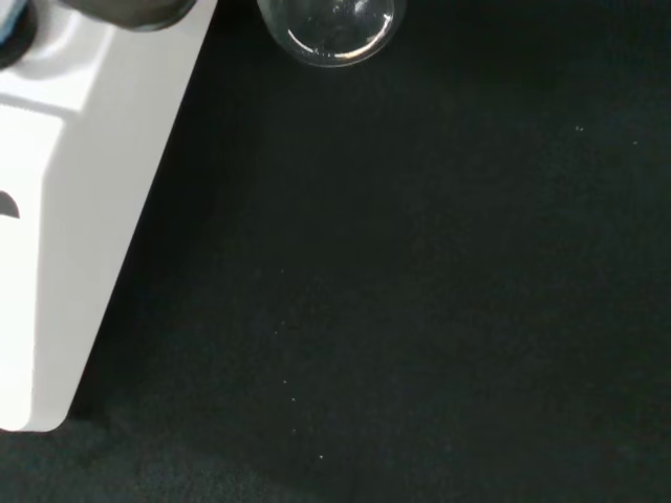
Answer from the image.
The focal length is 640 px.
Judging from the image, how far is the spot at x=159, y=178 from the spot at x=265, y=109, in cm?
4.3
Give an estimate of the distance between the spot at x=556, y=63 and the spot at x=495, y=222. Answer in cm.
6.0
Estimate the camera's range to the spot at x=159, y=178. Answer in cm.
21.9
